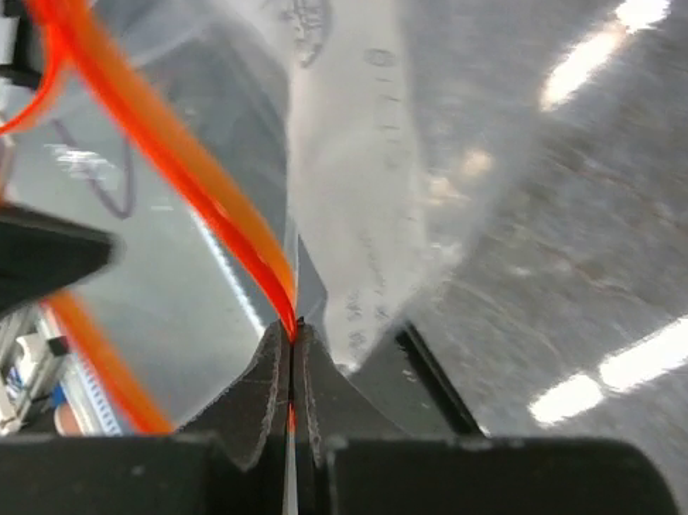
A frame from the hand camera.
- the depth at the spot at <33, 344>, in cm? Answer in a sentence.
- The spot at <33, 344> is at a depth of 79.7 cm.
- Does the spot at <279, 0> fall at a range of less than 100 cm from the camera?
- Yes
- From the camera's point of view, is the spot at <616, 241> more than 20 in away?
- No
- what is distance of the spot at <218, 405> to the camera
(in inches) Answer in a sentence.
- The camera is separated from the spot at <218, 405> by 3.5 in.
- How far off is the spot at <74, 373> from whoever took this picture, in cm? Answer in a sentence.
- The distance between the lens and the spot at <74, 373> is 76.5 cm.
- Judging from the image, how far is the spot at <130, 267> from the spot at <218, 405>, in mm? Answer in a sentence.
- The segment joining the spot at <130, 267> and the spot at <218, 405> has a length of 578 mm.
